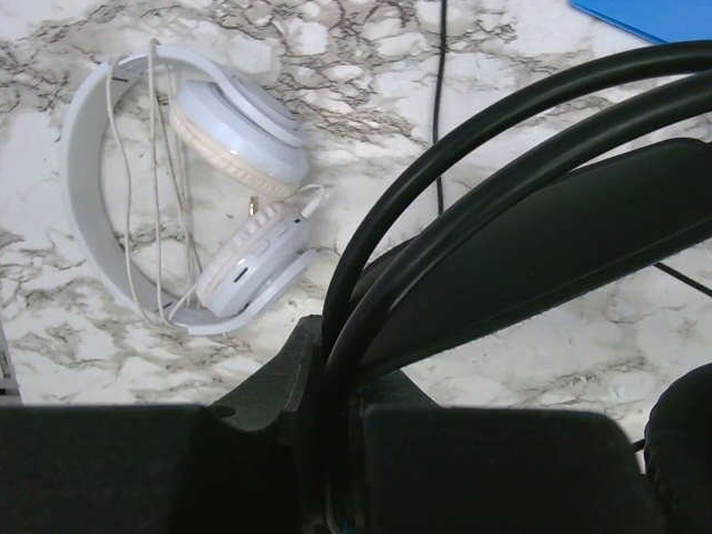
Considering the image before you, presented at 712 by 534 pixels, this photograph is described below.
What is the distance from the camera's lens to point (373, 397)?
0.265 ft

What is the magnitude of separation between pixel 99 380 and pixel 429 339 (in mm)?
396

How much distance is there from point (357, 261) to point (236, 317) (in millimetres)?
209

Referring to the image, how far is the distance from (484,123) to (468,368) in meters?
0.288

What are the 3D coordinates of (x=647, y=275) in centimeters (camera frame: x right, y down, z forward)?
(21.6, 0.7, 31.9)

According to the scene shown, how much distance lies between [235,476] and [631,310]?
0.357 m

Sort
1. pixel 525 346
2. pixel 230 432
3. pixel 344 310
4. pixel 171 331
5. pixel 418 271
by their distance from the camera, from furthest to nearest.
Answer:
pixel 171 331, pixel 525 346, pixel 344 310, pixel 418 271, pixel 230 432

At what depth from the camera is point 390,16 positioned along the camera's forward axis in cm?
29.5

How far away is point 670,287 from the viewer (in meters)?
0.319

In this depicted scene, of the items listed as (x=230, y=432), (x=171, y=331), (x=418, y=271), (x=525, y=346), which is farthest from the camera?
(x=171, y=331)

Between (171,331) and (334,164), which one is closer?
(334,164)

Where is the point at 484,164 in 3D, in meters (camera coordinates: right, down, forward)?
(0.091, -0.073, 0.311)

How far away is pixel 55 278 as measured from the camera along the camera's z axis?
0.367 metres

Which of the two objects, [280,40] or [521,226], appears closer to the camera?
[521,226]

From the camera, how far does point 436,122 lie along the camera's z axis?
0.306 meters

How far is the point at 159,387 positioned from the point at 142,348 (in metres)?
0.038

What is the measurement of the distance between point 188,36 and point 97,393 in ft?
1.014

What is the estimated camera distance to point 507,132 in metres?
0.305

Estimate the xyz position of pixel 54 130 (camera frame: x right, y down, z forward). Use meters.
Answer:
(-0.231, -0.105, 0.336)

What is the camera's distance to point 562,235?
8.7 centimetres

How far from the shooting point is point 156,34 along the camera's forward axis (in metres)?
0.312

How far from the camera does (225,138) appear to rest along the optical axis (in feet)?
0.814

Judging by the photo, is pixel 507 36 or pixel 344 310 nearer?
pixel 344 310
